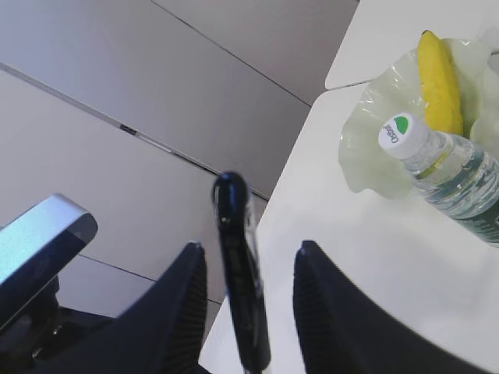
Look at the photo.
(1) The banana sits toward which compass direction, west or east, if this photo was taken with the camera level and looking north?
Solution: east
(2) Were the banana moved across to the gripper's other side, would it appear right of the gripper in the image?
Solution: no
